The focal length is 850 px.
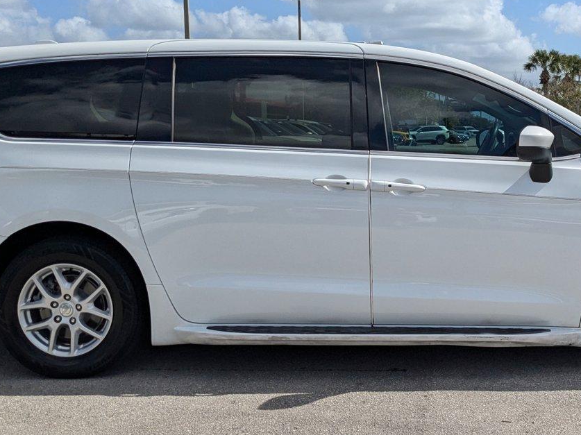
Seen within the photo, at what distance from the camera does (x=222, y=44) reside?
4752mm

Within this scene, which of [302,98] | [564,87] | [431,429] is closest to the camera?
[431,429]

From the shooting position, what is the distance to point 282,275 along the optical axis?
451 cm

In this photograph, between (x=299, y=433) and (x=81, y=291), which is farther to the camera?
(x=81, y=291)

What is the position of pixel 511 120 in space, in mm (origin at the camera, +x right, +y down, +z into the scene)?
(1188, -525, 4455)

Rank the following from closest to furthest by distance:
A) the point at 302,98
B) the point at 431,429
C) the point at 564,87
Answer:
the point at 431,429 → the point at 302,98 → the point at 564,87

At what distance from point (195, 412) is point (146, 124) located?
1.57m

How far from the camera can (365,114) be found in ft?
14.9

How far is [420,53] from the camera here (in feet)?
15.1

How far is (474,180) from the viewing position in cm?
433

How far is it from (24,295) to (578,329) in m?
2.98

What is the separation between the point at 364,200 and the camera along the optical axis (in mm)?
4387

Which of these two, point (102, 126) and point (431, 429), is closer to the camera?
point (431, 429)

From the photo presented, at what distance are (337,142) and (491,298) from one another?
3.81 feet

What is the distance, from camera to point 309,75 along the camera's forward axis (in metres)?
4.60

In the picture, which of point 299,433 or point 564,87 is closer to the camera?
point 299,433

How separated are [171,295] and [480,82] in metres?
2.03

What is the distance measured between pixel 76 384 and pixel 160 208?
107 cm

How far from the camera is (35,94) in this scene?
4830mm

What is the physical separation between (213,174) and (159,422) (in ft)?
4.19

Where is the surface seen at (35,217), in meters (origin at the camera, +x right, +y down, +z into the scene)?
(-1.34, 0.00, 4.69)

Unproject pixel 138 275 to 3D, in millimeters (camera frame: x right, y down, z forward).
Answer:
(-816, 312, 4727)

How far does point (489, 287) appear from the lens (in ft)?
14.3
